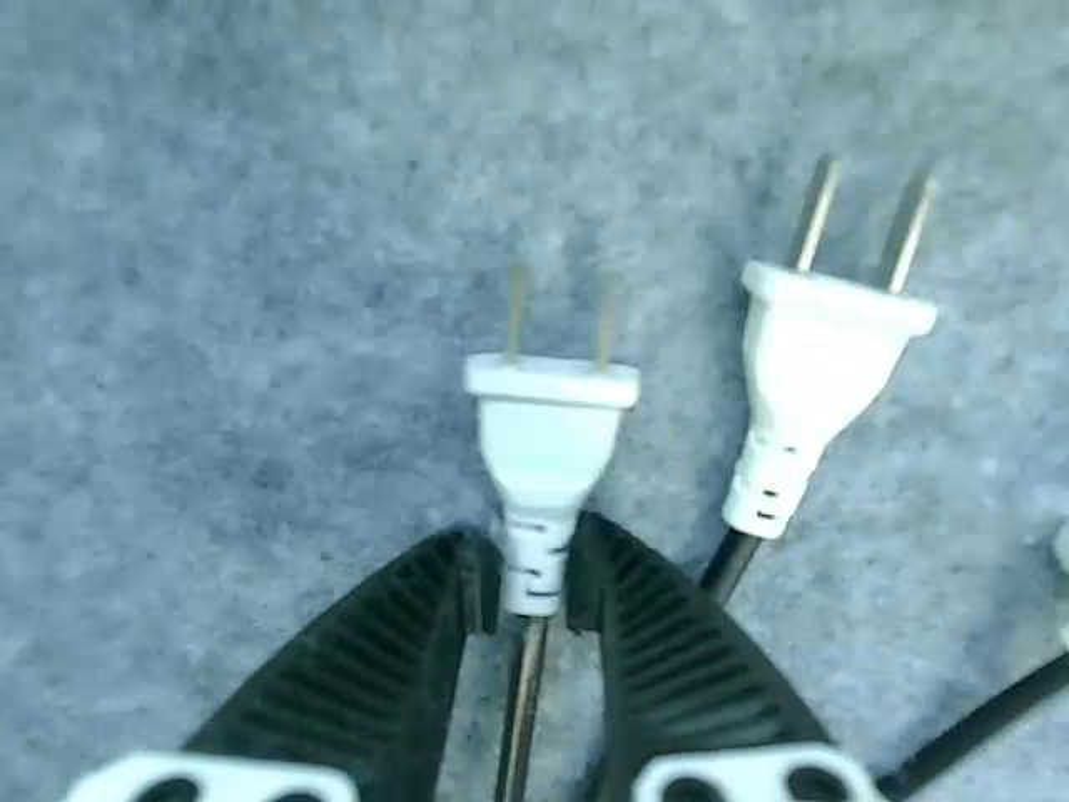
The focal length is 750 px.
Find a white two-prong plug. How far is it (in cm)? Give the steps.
Location: (825, 338)
Edge pixels: (744, 343), (898, 356)
Size in the image = √((898 - 744)² + (356 - 343)²) = 155 px
Real size ≈ 2.3 cm
Depth = focal length · real size / size in the image = 750 · 2.3 / 155 = 11.1 cm
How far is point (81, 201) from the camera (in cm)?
13.0
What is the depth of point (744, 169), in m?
0.122
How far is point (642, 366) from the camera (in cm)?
13.0
